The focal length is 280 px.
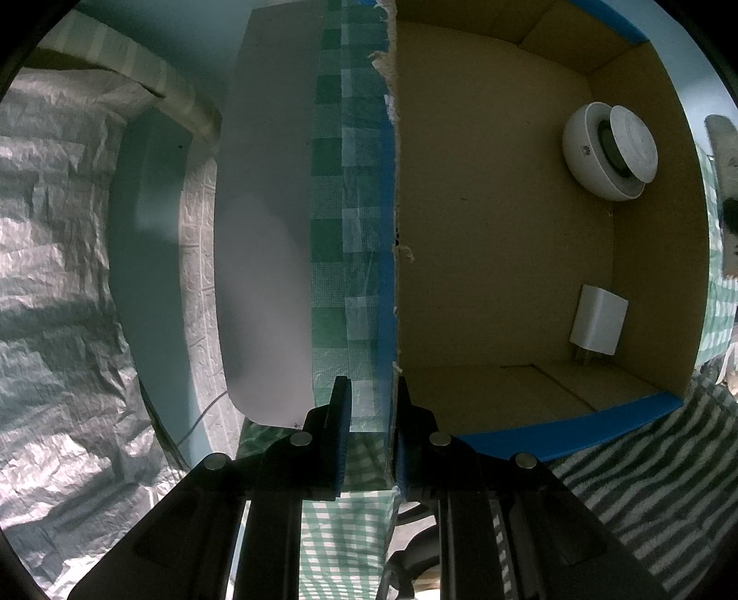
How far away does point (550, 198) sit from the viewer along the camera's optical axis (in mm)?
174

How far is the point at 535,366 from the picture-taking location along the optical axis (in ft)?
0.633

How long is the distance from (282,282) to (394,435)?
13.0 centimetres

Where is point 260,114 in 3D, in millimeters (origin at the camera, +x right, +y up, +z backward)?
(-77, 144, -160)

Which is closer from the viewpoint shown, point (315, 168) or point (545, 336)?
point (315, 168)

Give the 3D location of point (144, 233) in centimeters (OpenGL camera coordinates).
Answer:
(-35.3, 12.4, -33.7)

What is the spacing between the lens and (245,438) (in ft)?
2.277

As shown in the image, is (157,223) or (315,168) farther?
(157,223)

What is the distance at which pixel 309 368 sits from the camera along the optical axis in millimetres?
197

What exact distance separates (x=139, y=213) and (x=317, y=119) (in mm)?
353

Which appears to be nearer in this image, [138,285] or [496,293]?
[496,293]

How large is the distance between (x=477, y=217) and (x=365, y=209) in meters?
0.078

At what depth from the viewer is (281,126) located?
6.42 inches

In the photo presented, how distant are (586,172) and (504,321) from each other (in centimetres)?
13.2

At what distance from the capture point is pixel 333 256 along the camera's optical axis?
183 millimetres

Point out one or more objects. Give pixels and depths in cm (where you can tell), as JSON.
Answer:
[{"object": "white charger block", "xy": [598, 326], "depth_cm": 16.6}, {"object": "grey striped fabric", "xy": [646, 462]}]

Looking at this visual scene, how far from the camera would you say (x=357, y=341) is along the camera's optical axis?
0.194 meters

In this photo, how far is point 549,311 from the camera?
191 mm
